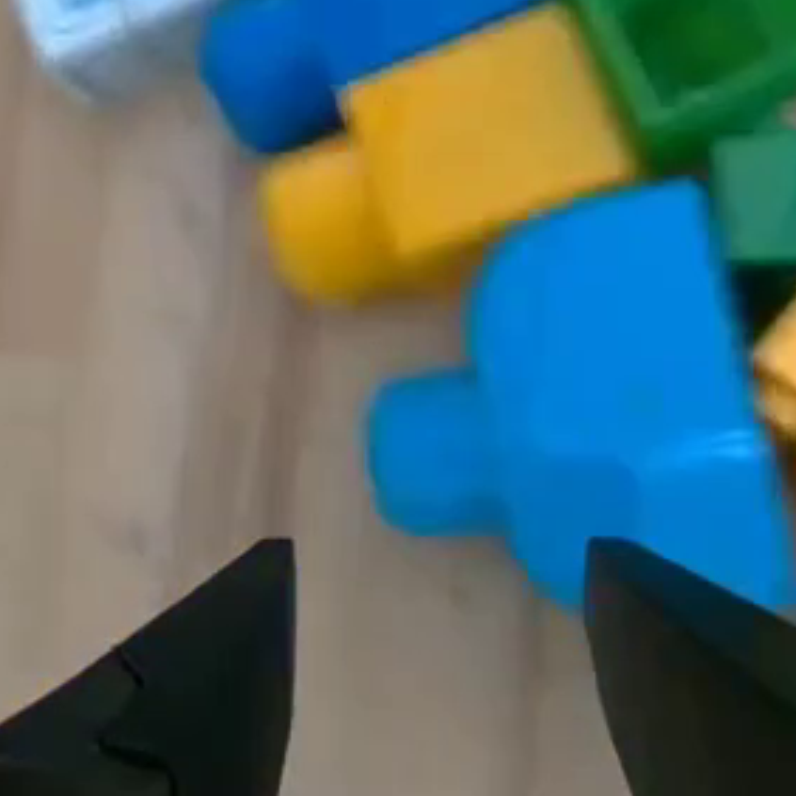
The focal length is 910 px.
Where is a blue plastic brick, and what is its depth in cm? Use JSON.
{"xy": [577, 441], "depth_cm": 13.2}
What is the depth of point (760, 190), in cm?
13.2
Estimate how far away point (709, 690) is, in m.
0.075
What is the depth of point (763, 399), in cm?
13.0
